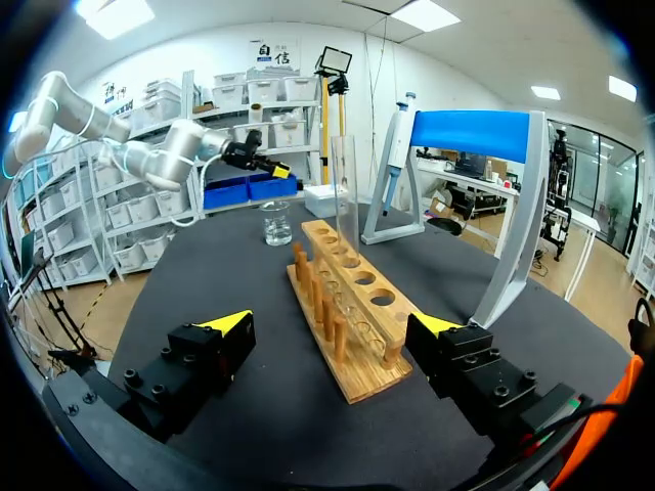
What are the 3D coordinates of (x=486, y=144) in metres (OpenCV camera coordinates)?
(0.196, -0.120, 0.202)

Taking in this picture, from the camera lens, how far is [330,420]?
13.7 cm

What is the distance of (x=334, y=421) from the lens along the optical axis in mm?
136

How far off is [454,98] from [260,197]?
3557mm

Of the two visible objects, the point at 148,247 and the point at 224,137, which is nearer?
the point at 224,137

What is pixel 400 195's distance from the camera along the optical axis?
2868 millimetres

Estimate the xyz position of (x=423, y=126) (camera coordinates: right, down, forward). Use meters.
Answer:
(0.152, -0.188, 0.301)

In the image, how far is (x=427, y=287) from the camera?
0.990ft

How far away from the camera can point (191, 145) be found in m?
0.408

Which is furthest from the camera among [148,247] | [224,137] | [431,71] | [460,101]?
[460,101]

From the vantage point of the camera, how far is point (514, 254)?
171 mm

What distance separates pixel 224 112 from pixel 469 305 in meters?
1.941

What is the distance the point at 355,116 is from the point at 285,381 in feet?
8.789

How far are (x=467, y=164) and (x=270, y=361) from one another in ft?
7.556

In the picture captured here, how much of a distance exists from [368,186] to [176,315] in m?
2.669

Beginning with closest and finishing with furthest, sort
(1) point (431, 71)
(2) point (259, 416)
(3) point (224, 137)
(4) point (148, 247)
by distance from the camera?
(2) point (259, 416), (3) point (224, 137), (4) point (148, 247), (1) point (431, 71)

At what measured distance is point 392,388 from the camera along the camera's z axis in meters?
0.164

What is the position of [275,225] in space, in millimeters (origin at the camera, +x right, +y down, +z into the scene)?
(-115, -28, 434)

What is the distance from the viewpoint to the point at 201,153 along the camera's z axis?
47.6 cm

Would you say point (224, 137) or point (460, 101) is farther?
point (460, 101)

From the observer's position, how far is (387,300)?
0.933 feet

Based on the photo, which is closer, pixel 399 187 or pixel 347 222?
pixel 347 222

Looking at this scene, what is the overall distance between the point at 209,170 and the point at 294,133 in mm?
1035
